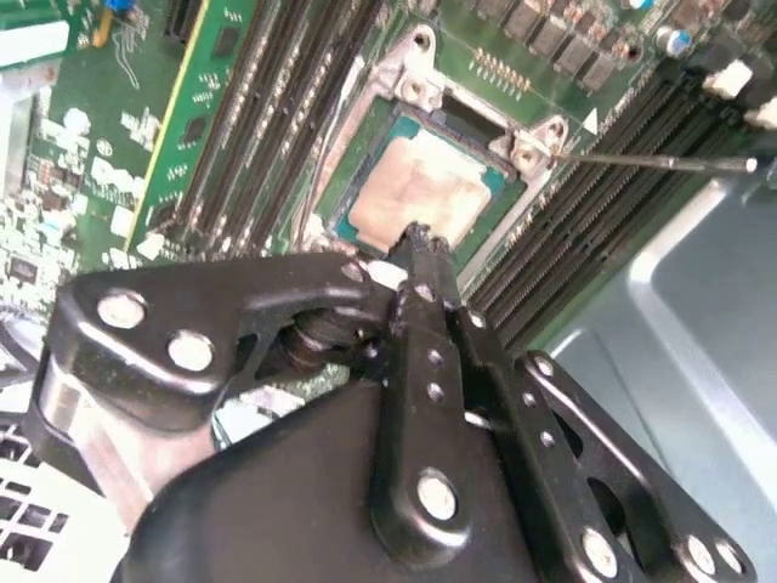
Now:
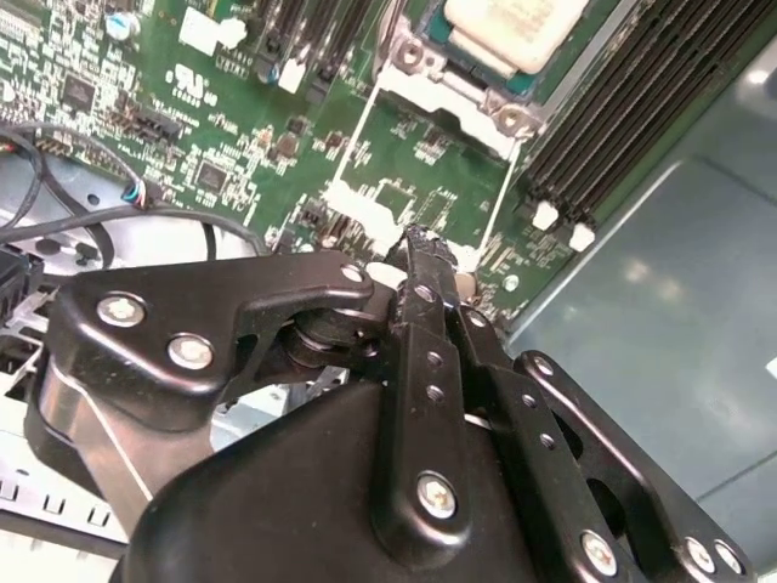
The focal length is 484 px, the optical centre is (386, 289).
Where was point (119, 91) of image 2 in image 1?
[60, 269]
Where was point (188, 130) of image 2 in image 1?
hidden
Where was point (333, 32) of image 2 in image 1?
[251, 226]
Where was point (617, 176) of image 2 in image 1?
[526, 336]
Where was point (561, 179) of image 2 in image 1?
hidden
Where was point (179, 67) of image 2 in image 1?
[113, 251]
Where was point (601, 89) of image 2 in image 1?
[504, 270]
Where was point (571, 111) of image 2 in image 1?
[480, 285]
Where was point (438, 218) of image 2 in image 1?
hidden
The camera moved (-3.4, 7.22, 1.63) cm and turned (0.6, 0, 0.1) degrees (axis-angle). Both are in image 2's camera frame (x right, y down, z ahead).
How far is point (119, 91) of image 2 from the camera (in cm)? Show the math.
Match in image 1: (60, 269)
Lens distortion: small
Corrected for the turn = (60, 269) rotated by (-0.6, 0, -0.1) degrees = (60, 275)
Shift in y = 275 - 91 = 184 px
Pixels from centre = 275 - 289 = -14 px
Depth = (focal length * move down - pixels from centre * move ahead) / shift = (484 * 7.22 - (-14) * 1.63) / 184 = (3494.48 - (-22.82)) / 184 = 3517.3 / 184 = 19.1 cm
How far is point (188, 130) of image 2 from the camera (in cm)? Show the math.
Match in image 1: hidden, so can't triangulate
Depth by eye: about 19.8 cm
